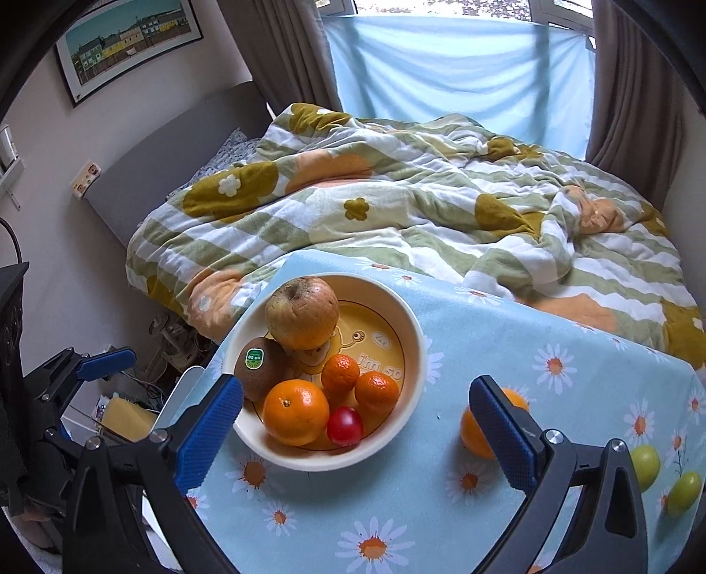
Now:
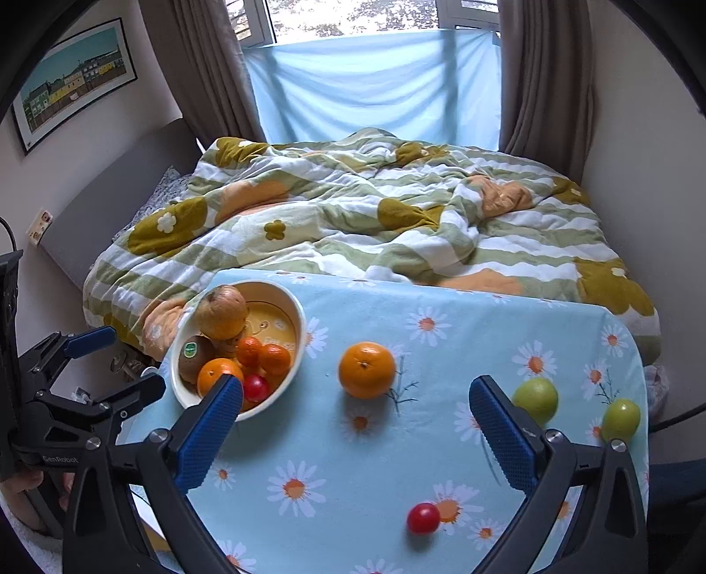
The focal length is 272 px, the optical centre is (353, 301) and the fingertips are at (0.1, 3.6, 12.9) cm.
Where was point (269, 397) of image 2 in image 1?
[366, 443]
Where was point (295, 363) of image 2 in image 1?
[409, 404]
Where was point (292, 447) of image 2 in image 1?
[381, 502]
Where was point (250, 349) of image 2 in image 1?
[345, 375]
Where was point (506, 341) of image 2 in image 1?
[621, 397]
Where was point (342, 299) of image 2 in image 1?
[462, 317]
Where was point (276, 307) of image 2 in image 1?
[377, 315]
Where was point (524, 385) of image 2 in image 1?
[634, 451]
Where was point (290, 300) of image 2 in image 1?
[403, 311]
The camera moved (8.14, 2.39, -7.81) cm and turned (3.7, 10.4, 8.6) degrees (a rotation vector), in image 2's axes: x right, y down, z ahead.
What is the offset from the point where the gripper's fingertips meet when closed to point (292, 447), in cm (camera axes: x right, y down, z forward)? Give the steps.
In image 1: (381, 502)
Lens distortion: too large to triangulate
Depth ≈ 25.4 cm
Right of the camera ≈ -6.5 cm
Down from the camera ≈ 15.5 cm
Offset = (right, down, depth) - fingertips = (-6.5, 15.5, 25.4) - (0.1, 3.6, 12.9) = (-6.6, 11.9, 12.5) cm
Between the fingers? no
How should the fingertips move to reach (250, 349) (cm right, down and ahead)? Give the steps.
In image 1: (345, 375)
Lens distortion: too large to triangulate
Depth ≈ 29.0 cm
Right of the camera ≈ -11.7 cm
Down from the camera ≈ 5.4 cm
Offset = (right, down, depth) - fingertips = (-11.7, 5.4, 29.0) - (0.1, 3.6, 12.9) = (-11.8, 1.8, 16.1) cm
Between the fingers? no
